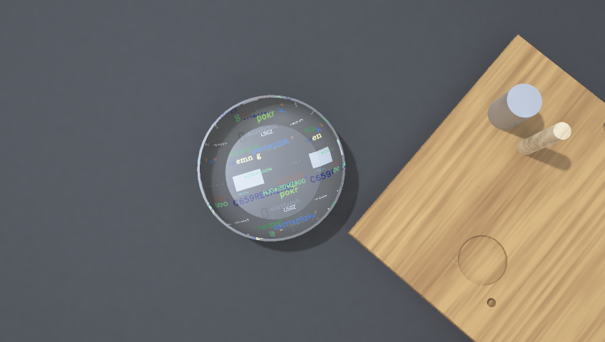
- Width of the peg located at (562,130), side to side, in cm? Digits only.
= 1.0
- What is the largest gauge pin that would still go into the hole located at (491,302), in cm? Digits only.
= 0.6
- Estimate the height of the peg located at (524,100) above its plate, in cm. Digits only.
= 3.4
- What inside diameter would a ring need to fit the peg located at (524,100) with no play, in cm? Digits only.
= 2.1
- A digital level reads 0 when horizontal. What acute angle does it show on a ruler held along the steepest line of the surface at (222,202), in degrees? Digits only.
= 46
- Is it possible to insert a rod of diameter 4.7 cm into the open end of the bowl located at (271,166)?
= yes
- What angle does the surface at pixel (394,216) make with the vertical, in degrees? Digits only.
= 90
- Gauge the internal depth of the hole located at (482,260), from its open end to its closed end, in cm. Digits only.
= 0.3
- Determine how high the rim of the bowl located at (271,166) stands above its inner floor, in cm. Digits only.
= 2.1
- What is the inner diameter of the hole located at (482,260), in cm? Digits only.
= 3.1
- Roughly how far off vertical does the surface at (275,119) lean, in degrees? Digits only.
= 54
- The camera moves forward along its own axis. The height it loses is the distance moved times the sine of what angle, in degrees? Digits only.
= 82
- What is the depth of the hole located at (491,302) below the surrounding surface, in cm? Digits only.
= 0.6
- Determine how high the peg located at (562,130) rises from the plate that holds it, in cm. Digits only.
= 5.1
